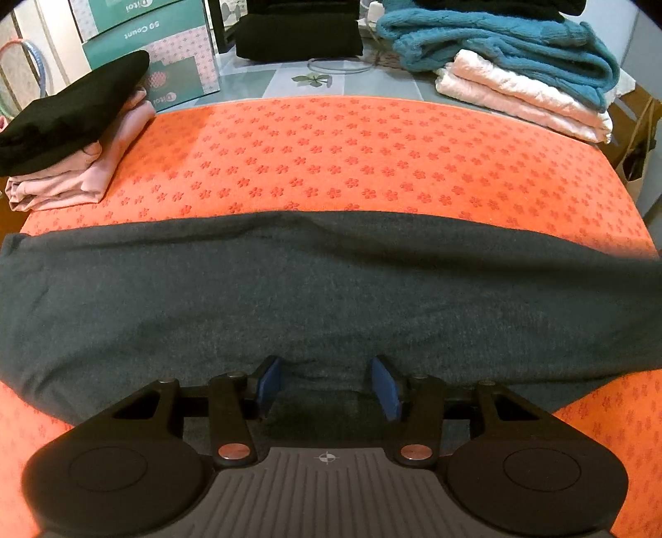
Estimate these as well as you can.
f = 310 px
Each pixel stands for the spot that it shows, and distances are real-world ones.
> what is distance between the point at (x=429, y=292) and the point at (x=260, y=31)
A rough figure will do.
approximately 455 millimeters
> what is distance between the point at (x=393, y=266) and the point at (x=269, y=295)
A rough figure will do.
approximately 77 millimeters
> what is distance between the point at (x=336, y=406) and the point at (x=98, y=244)
A rough figure will do.
approximately 208 millimeters
